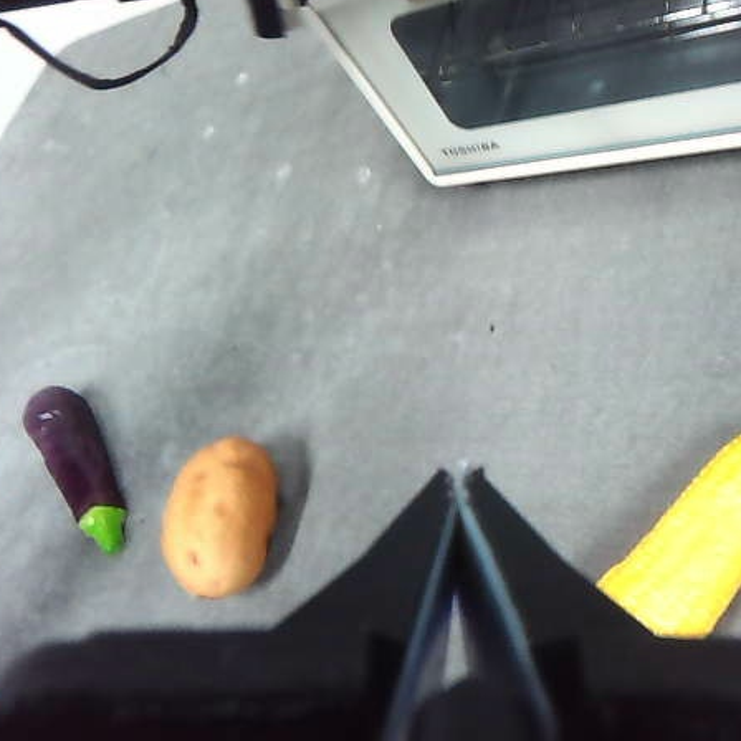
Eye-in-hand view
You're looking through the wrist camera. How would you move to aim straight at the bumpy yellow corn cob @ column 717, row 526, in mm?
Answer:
104 to the right; 109 down
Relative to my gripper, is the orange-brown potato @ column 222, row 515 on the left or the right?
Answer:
left
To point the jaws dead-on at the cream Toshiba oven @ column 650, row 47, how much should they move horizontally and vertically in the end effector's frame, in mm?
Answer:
95 to the right; 74 up
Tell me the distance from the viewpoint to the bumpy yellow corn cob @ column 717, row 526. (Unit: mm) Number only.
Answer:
306
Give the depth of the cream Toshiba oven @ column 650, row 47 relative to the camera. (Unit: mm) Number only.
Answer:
378
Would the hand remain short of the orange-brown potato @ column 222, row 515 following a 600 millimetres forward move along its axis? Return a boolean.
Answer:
false
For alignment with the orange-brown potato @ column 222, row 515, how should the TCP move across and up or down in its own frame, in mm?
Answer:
135 to the left; 171 down
